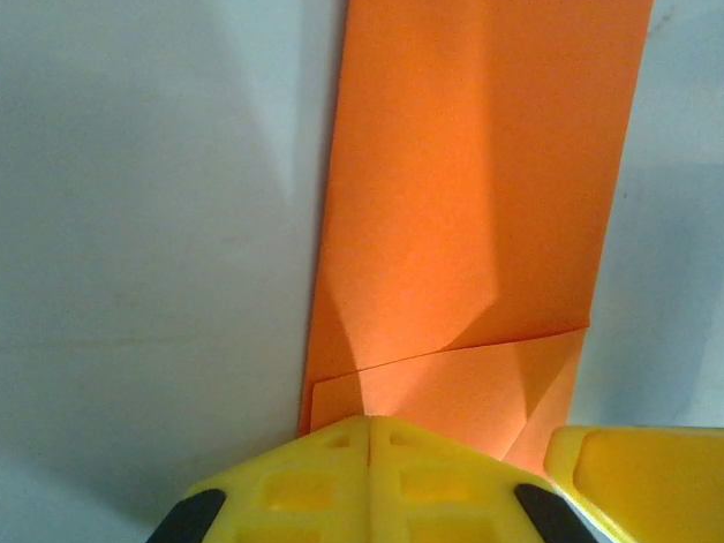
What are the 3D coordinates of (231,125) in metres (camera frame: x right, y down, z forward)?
(-0.019, -0.021, 0.066)

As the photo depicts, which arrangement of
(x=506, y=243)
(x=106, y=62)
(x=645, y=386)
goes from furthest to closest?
1. (x=645, y=386)
2. (x=506, y=243)
3. (x=106, y=62)

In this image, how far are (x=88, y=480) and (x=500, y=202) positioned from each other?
0.092 meters

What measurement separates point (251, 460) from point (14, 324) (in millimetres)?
39

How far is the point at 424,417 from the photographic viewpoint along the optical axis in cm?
10.4

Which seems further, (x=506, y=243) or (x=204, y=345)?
(x=506, y=243)

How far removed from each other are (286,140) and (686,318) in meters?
0.193

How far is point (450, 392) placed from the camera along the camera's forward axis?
107 millimetres

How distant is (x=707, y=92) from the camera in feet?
0.509

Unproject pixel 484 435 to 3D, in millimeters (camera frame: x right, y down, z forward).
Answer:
(33, 44, 120)

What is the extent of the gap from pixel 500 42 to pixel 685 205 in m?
0.120

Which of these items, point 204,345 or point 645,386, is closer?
point 204,345

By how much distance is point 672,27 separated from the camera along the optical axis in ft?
0.436

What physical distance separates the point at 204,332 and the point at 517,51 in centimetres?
8.1

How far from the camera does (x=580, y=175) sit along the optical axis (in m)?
0.119

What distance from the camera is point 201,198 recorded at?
0.066 meters

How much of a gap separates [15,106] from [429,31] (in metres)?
0.062

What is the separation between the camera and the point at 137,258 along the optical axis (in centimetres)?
6.3

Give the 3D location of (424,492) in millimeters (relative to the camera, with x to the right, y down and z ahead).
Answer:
(10, 35, 71)

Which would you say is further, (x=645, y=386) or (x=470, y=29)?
(x=645, y=386)

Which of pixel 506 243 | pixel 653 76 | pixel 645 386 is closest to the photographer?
pixel 506 243

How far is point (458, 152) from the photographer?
0.295 feet

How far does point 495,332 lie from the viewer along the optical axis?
11.2 cm
